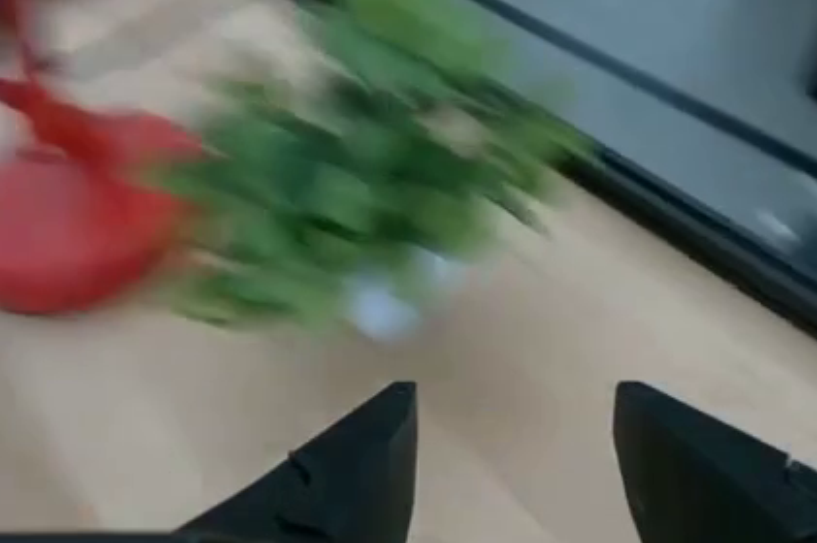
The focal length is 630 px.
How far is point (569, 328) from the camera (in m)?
0.31
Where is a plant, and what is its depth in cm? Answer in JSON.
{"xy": [361, 167], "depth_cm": 20.2}
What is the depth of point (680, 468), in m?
0.08
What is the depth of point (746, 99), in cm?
166.8
